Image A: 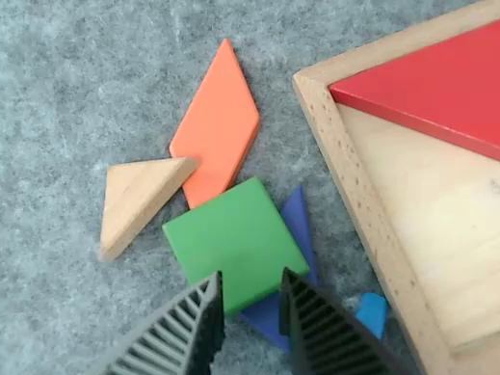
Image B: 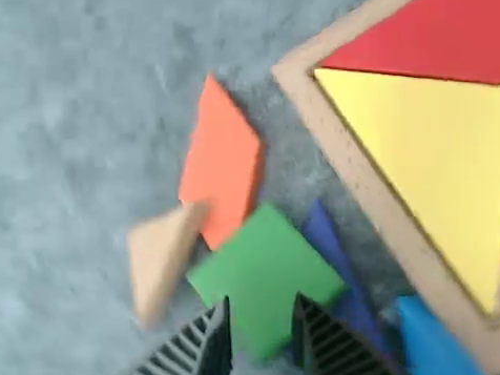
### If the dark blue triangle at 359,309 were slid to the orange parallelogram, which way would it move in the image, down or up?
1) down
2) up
2

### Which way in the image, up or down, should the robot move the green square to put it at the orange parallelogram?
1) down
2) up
2

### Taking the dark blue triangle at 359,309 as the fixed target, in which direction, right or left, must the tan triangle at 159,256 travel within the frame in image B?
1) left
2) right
2

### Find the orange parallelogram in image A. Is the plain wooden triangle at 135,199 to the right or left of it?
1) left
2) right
1

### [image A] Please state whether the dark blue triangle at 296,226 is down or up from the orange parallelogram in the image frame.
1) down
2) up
1

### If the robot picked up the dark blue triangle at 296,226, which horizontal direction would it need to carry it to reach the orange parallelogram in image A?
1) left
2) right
1

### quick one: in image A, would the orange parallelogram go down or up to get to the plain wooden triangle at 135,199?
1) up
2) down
2

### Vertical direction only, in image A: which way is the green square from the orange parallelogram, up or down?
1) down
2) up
1

